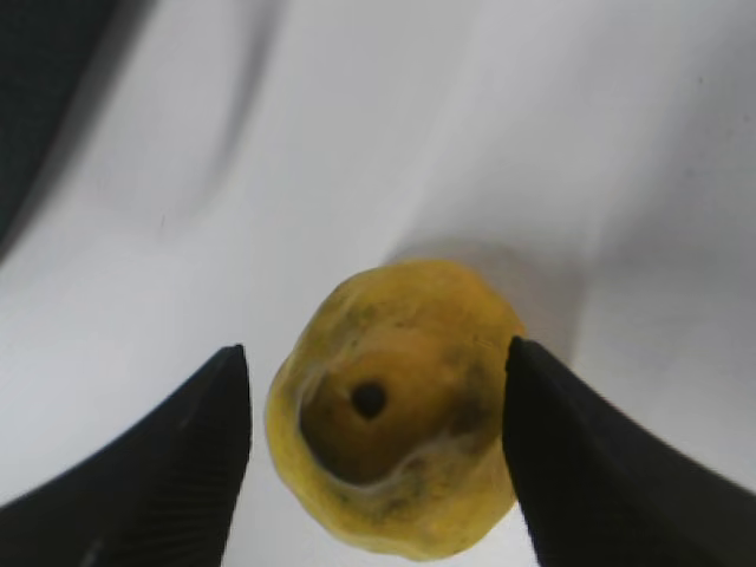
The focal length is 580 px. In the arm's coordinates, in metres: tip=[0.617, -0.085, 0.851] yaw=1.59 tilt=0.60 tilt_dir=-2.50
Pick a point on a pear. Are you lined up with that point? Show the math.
Pear: pixel (395, 415)
Where the gripper would land, going straight down: (375, 383)
Error right in the picture ≈ 0.011 m
Error up in the picture ≈ -0.002 m
Picture right, in the arm's axes = (cos(yaw), sin(yaw)) = (cos(1.59), sin(1.59)) = (-0.019, 1.000)
Picture up, in the arm's axes = (-sin(yaw), cos(yaw)) = (-1.000, -0.019)
Move = error right × picture right + error up × picture up = 0.011 × (-0.019, 1.000) + (-0.002) × (-1.000, -0.019) = (0.002, 0.011) m
Target = tip + move = (0.617, -0.085) + (0.002, 0.011) = (0.619, -0.074) m
Length of the move = √(0.002² + 0.011²) = 0.011 m
Lined up (within 0.02 m)? 0.011 < 0.02, so yes
